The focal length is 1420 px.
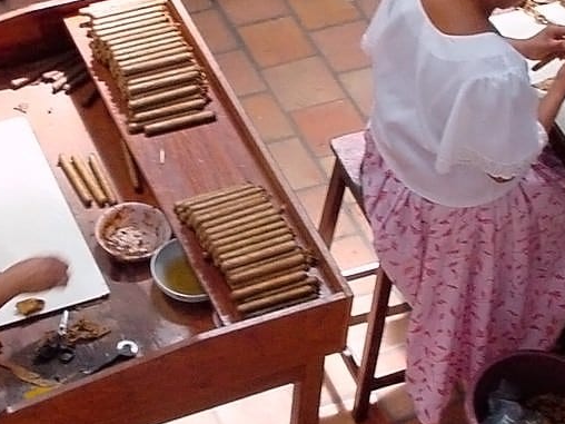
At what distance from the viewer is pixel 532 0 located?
12.9ft

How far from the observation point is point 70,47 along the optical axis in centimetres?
372

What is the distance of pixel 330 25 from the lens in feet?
17.2

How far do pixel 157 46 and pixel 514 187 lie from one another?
0.94m

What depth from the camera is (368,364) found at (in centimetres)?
390

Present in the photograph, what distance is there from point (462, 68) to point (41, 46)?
1151 millimetres

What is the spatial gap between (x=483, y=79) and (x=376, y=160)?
540 millimetres

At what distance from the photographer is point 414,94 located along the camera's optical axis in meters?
3.32

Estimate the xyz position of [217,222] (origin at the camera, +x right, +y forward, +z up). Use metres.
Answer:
(-0.14, 3.15, -0.02)

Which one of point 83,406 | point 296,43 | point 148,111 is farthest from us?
point 296,43

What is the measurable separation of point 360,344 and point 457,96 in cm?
126

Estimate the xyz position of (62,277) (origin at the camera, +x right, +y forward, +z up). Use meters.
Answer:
(-0.47, 3.02, -0.14)

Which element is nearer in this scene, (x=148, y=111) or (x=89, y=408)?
(x=89, y=408)

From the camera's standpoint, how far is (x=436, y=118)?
3.29 meters

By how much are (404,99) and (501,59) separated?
0.95 feet

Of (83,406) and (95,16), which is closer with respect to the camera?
(83,406)

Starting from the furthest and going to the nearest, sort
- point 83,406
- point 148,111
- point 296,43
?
point 296,43, point 148,111, point 83,406

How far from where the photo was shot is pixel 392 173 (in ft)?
11.6

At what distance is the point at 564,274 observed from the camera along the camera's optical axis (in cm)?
372

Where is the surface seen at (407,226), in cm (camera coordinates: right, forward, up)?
(31, 355, -4)

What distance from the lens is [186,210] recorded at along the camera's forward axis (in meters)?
3.19

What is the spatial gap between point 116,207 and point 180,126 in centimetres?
27
